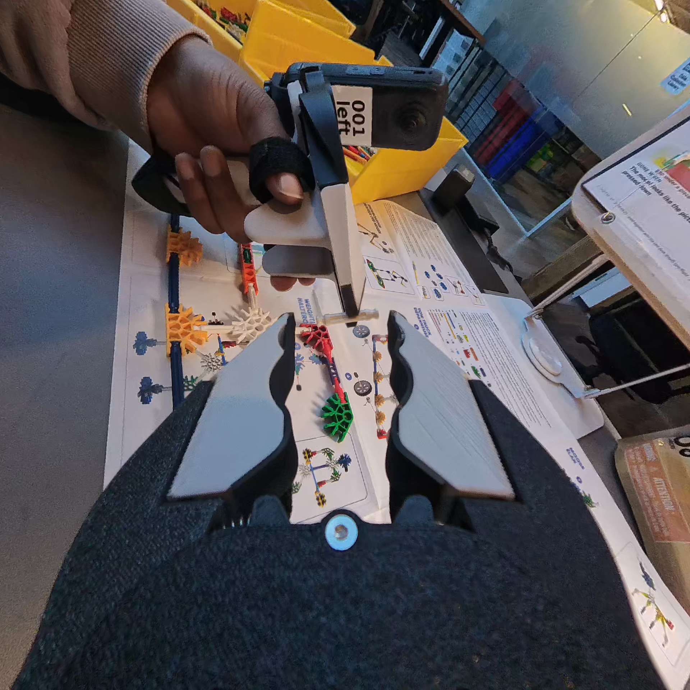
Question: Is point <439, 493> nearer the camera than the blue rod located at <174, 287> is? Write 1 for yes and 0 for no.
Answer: 1

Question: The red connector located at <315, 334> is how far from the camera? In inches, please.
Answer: 9 inches

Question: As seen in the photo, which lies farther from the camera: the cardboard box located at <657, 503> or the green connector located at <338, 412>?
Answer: the cardboard box

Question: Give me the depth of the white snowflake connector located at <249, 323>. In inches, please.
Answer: 9 inches

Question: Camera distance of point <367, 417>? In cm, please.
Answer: 23 centimeters

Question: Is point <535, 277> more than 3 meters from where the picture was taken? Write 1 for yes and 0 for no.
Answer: 0

